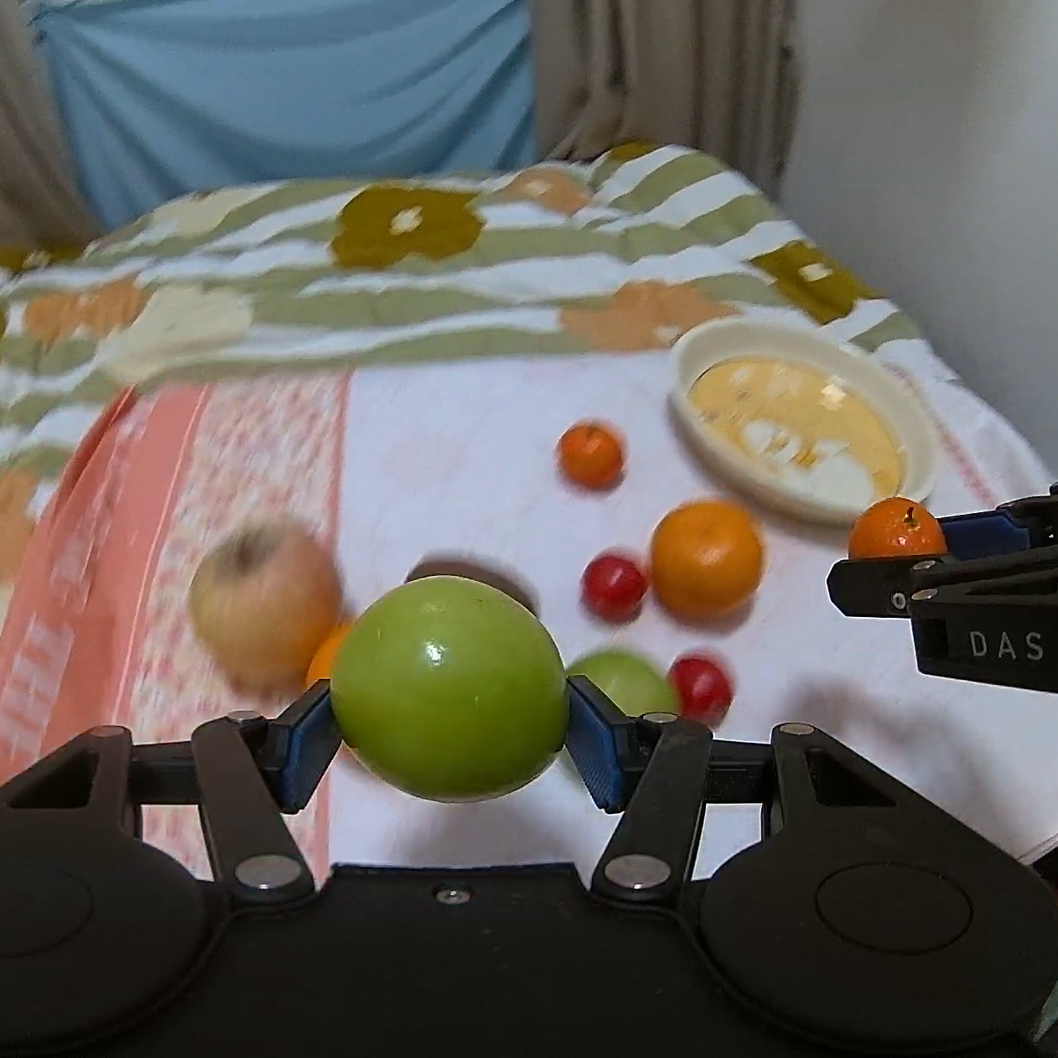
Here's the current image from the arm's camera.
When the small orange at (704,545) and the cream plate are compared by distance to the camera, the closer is the small orange.
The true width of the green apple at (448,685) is 49 mm.
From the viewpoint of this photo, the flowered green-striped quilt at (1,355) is 783 mm away.
